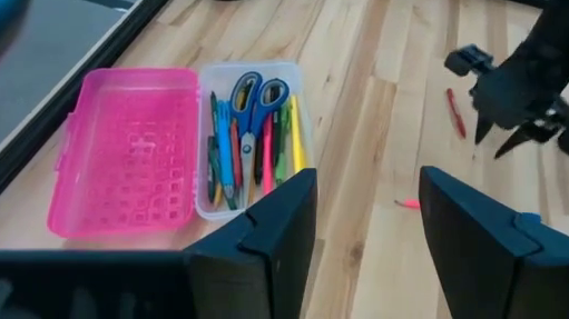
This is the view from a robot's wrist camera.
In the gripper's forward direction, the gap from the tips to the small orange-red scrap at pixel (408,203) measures 285 millimeters.
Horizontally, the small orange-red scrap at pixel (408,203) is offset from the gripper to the right.
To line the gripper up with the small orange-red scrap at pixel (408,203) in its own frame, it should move 75 millimeters to the right and 189 millimeters down.
